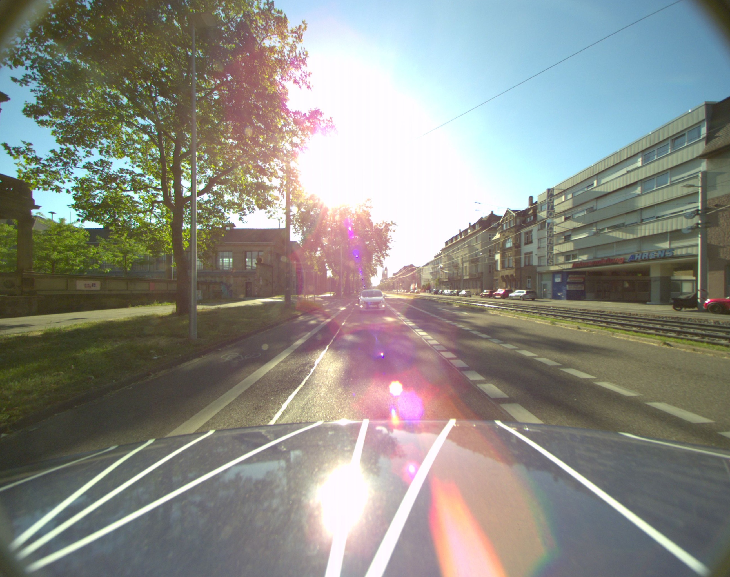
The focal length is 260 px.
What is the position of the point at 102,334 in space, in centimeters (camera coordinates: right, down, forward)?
(-810, 132, 785)

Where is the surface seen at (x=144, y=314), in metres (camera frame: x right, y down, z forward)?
(-11.15, 1.15, 12.90)

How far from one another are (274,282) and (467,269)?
49470 millimetres

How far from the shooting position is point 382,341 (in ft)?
26.1

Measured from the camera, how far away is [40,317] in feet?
36.1

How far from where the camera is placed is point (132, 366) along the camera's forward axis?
5006 millimetres

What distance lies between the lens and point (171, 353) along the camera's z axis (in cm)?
612

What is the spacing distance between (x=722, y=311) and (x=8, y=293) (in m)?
36.5

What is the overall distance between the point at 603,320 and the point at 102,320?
23.6m

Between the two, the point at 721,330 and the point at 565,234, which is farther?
the point at 565,234

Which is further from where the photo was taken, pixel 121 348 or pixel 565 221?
pixel 565 221

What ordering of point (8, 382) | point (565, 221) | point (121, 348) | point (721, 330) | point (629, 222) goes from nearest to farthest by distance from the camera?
point (8, 382), point (121, 348), point (721, 330), point (629, 222), point (565, 221)

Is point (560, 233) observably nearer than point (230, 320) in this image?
No

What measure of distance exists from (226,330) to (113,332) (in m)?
3.28

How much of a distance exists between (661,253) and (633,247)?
3.16 meters

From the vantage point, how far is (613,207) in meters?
27.5

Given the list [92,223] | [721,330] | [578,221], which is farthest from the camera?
[578,221]

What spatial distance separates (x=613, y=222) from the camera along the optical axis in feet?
90.9

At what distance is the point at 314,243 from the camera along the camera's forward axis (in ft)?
132

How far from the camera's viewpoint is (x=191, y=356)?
594 cm

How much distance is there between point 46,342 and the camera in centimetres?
642

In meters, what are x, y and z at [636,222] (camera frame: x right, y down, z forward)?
(26.66, -6.76, 25.30)

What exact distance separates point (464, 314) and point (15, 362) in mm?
16100
